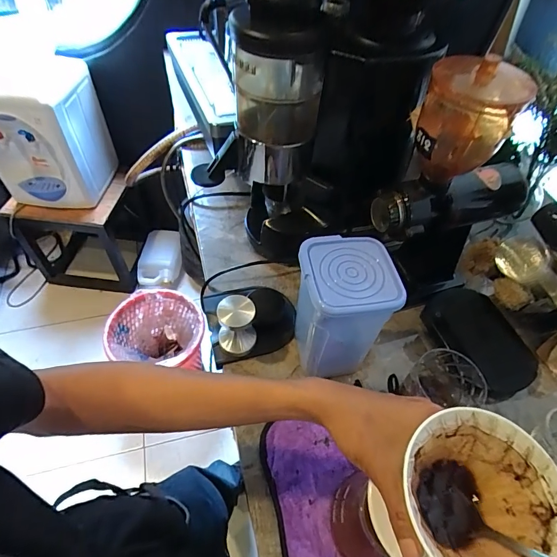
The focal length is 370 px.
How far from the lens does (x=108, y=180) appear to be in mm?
1488

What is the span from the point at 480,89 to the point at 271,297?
376mm

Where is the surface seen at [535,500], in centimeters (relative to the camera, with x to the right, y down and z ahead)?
(18.0, 15.5, 25.7)

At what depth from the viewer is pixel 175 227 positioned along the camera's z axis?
1844mm

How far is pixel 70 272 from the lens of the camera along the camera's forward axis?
1.77 meters

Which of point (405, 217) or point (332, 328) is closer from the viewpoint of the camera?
point (332, 328)

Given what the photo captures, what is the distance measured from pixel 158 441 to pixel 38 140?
3.572ft

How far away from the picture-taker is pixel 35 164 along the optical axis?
126.8 centimetres

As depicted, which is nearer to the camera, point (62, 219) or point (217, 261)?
point (217, 261)

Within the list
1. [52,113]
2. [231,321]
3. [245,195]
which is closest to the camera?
[231,321]

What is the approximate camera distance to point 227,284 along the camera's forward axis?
638mm

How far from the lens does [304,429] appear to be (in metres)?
0.49

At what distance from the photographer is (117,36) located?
1233mm

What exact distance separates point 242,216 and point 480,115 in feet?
1.52

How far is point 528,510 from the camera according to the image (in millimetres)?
259

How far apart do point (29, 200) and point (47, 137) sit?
32.1cm

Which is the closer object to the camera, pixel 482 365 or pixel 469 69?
pixel 469 69

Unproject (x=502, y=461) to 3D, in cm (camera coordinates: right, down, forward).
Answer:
(16.7, 13.6, 27.4)

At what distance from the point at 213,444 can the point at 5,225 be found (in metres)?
1.18

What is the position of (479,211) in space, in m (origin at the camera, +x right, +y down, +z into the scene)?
(0.283, -0.094, 0.518)

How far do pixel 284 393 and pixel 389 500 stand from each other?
4.19 inches

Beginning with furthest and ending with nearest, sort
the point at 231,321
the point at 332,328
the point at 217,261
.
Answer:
the point at 217,261, the point at 231,321, the point at 332,328

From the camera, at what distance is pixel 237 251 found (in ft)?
2.28
